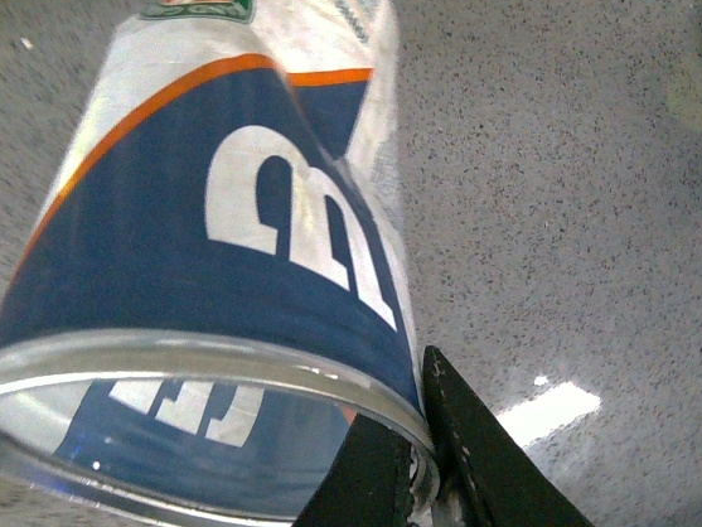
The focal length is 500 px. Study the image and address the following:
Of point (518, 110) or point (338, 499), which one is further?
point (518, 110)

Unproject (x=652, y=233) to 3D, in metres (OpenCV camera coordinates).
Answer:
(0.194, -0.019, 0.317)

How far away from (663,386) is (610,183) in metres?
0.134

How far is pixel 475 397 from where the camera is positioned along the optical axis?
8.2 centimetres

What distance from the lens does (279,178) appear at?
81mm

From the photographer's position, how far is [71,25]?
25.5 cm

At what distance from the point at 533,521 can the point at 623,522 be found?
31.1cm

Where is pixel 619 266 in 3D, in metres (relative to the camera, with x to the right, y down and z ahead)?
(0.169, 0.002, 0.311)

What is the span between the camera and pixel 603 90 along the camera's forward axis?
12.36 inches

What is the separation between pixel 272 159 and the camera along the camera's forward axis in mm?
83

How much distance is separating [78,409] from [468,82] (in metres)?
0.268

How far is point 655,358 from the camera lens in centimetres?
31.4

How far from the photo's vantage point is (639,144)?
12.50 inches

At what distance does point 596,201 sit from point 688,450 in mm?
171

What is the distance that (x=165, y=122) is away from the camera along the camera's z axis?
0.263 feet

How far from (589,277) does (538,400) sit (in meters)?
0.081

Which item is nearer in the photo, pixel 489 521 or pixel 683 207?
pixel 489 521

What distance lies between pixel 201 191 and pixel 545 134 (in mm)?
279

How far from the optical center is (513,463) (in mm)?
69

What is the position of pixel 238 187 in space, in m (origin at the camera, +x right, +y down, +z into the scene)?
(-0.017, -0.011, 0.076)
